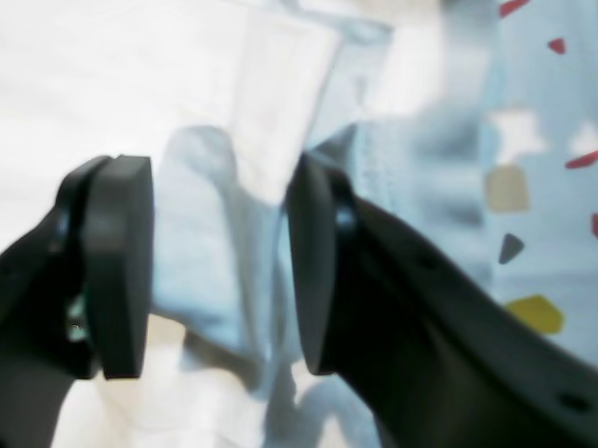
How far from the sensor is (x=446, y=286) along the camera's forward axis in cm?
7.9

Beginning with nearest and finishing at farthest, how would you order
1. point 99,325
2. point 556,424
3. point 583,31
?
point 556,424, point 99,325, point 583,31

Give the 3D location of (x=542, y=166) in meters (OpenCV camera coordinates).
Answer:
(0.065, -0.016, 0.155)

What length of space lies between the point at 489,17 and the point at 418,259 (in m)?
0.100

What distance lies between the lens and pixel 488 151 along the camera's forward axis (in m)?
0.157

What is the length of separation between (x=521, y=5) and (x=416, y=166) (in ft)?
0.168

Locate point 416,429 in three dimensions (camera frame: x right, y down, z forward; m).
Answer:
(0.016, 0.029, 0.079)

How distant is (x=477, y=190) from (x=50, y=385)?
12.4 centimetres

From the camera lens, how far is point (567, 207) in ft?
0.509

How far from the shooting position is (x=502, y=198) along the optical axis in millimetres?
158

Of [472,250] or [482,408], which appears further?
[472,250]

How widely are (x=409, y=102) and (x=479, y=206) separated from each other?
0.117 feet

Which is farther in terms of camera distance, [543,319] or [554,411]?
[543,319]

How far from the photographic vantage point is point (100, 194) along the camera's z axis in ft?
0.275

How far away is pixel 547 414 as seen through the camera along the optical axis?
57 mm

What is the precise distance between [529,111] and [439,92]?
2.4 cm

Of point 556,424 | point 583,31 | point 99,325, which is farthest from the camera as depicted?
point 583,31

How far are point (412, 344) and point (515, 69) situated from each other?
0.347 feet

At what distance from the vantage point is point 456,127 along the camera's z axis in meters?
0.157

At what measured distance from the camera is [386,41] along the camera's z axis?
158 millimetres

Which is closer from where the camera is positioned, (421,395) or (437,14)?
(421,395)

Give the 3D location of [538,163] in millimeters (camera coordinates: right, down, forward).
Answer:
(64, -17, 155)

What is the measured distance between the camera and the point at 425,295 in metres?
0.076
